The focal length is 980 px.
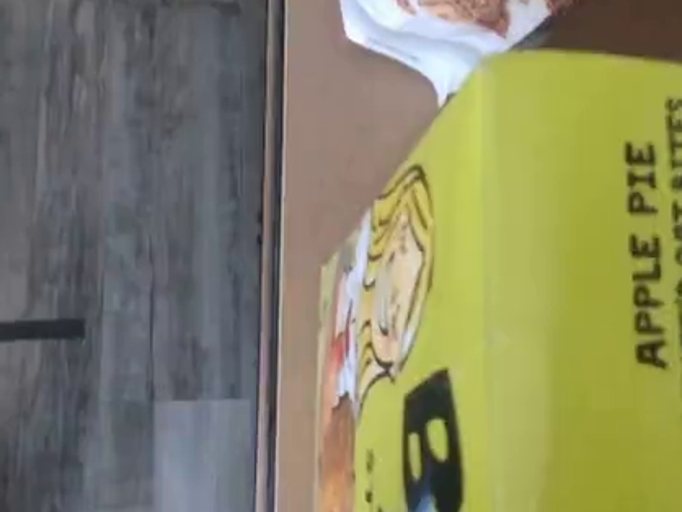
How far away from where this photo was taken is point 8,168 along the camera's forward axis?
996 millimetres

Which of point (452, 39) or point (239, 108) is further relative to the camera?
point (239, 108)

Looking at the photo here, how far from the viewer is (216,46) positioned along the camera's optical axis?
1.04m

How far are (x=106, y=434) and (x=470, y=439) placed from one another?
0.88 m

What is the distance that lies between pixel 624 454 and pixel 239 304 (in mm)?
884

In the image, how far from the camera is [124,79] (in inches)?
40.42

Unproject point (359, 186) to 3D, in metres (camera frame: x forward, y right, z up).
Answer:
(0.277, 0.005, 0.020)

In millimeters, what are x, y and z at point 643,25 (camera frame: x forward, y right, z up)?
(299, 93, 70)

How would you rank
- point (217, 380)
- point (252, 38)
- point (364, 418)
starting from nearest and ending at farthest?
point (364, 418)
point (217, 380)
point (252, 38)

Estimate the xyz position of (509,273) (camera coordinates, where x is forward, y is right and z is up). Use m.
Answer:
(0.119, 0.021, -0.002)

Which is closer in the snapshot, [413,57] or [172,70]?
[413,57]

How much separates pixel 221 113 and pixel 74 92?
0.15m

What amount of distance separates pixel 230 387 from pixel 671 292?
34.34 inches

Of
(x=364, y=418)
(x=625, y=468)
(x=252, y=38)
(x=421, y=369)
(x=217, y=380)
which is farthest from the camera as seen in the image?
(x=252, y=38)

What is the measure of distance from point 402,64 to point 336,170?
0.04 metres

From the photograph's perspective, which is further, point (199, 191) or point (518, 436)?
point (199, 191)

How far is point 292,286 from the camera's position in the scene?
27.0 cm

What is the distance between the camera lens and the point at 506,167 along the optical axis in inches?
4.81

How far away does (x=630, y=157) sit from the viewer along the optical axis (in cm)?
12.2

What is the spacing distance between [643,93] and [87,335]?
89.6cm

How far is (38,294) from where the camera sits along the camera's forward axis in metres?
0.97

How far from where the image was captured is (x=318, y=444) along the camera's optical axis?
0.24 m

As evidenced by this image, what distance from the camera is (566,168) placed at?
0.399 feet
